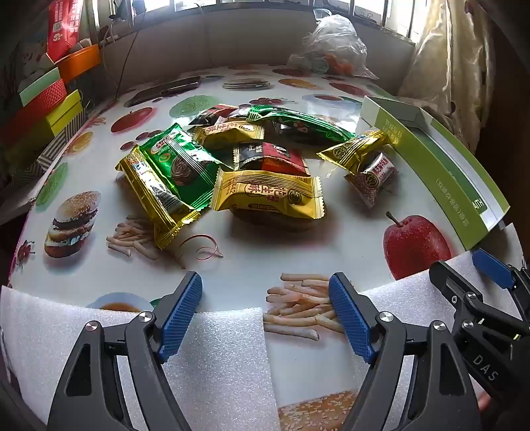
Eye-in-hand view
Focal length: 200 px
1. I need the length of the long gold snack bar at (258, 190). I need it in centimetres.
8.0
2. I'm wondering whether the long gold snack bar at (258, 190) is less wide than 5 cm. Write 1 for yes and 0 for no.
1
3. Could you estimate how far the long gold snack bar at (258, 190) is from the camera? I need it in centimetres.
13.7
